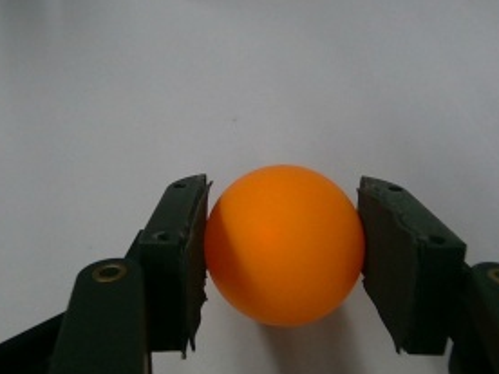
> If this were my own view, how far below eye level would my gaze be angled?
64°.
